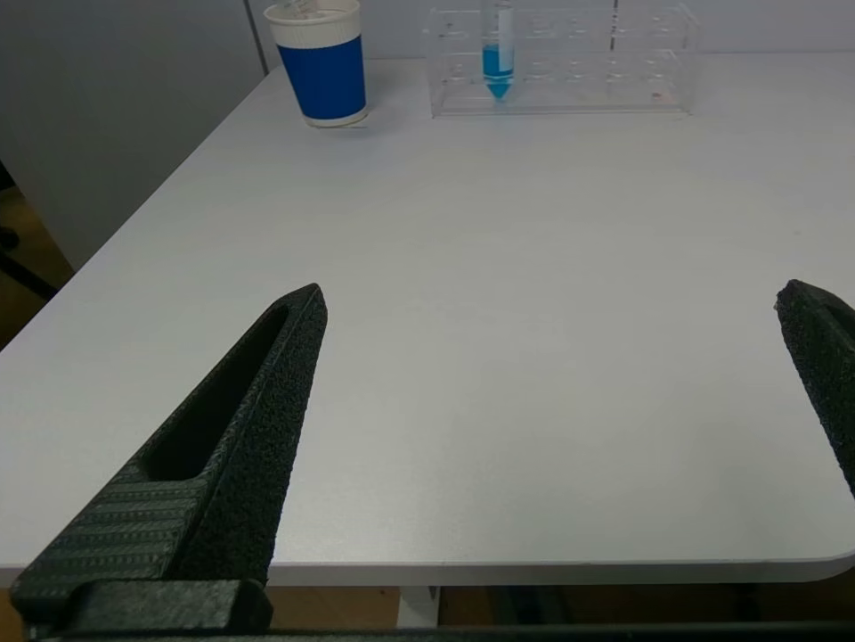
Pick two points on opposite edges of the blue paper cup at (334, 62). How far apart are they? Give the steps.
True size: about 6.5 cm
Edges: (284, 66), (362, 60)
Size in the image = sqrt((362 - 284)^2 + (66 - 60)^2) = 78 px
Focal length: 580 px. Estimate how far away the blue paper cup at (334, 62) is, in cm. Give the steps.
Depth = focal length * true size / size in the image = 580 * 6.5 / 78 = 48.3 cm
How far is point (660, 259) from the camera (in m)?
0.358
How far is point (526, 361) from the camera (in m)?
0.296
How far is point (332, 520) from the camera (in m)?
0.233
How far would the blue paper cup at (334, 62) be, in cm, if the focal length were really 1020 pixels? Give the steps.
Depth = focal length * true size / size in the image = 1020 * 6.5 / 78 = 85.0 cm
